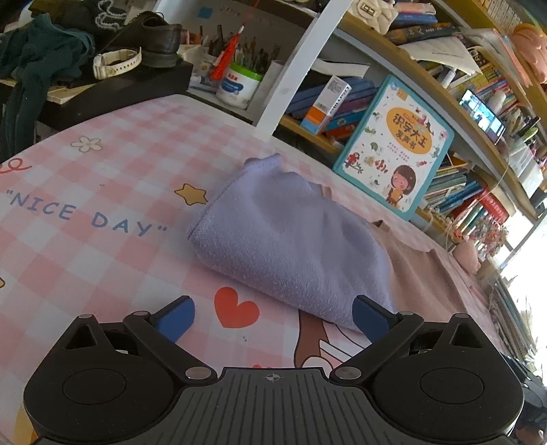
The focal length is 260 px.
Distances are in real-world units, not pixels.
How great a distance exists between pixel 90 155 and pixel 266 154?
0.947 feet

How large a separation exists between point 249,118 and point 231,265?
1.622 feet

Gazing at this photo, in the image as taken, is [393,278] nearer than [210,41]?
Yes

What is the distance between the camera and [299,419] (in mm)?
45

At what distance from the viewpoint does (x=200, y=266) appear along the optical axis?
18.7 centimetres

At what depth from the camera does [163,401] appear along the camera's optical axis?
4.7 cm

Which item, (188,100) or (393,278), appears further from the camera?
(188,100)

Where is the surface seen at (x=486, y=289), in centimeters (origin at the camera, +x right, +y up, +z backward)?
(67.8, -17.1, -59.4)

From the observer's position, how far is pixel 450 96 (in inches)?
16.85

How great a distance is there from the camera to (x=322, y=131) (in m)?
0.571

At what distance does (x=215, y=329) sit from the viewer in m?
0.155

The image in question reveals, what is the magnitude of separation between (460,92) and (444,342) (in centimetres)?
71.8

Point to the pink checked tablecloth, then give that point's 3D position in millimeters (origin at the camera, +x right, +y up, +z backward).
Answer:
(102, 192), at (-149, 38, -184)

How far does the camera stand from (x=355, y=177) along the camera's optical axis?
551 millimetres

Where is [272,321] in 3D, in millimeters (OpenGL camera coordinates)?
(-1, -64, -182)

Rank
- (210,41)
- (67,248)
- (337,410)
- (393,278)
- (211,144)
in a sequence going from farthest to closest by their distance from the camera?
(210,41) > (211,144) > (393,278) > (67,248) > (337,410)

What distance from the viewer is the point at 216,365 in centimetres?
13.7

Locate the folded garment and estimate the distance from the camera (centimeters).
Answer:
(287, 243), 20.1 centimeters

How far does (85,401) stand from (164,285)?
4.85 inches
